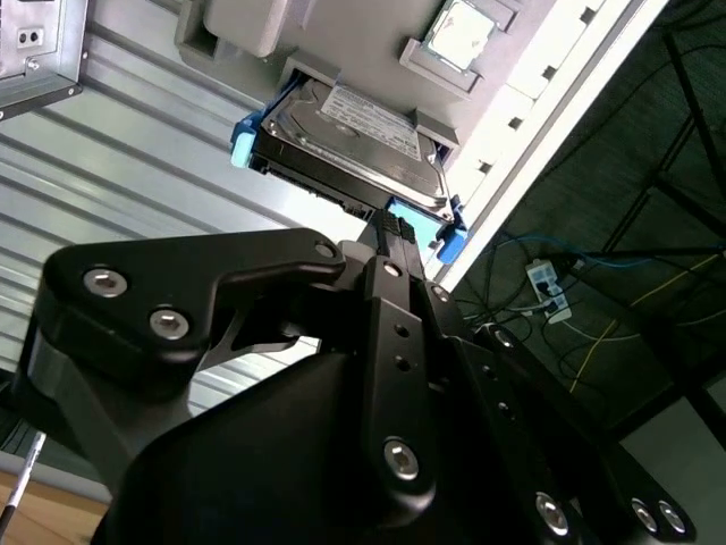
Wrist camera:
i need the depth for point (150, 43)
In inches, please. 13
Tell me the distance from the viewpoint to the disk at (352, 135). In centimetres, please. 23
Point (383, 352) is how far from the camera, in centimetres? 9
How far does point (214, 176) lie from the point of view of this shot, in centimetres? 38
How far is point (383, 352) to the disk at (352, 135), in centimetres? 17
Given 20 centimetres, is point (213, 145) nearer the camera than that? no
